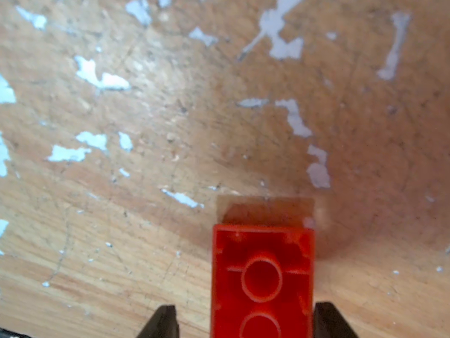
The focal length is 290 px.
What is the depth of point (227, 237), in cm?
9.4
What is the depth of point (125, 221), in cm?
10.6
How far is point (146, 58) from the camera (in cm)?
7.3
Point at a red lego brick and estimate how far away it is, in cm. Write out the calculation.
Location: (261, 257)
Edge pixels: (211, 309), (312, 312)
Apparent span = √((312 − 211)² + (312 − 309)²) = 101 px
Actual span ≈ 3.2 cm
Distance from the camera = focal length × actual span / apparent span = 290 × 3.2 / 101 = 9.2 cm
